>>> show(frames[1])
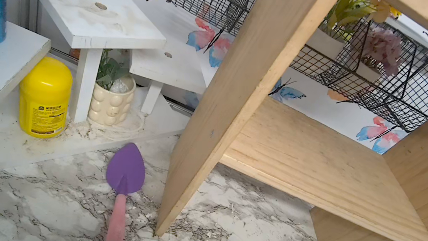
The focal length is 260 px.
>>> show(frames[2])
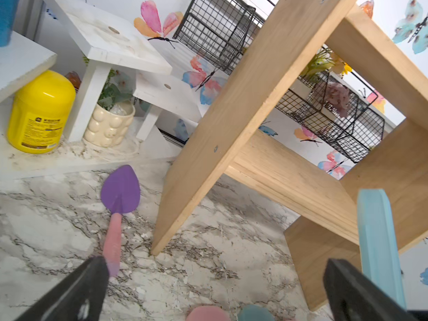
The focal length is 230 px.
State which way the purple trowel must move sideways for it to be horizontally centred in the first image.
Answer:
Right.
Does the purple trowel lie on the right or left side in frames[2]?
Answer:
Left.
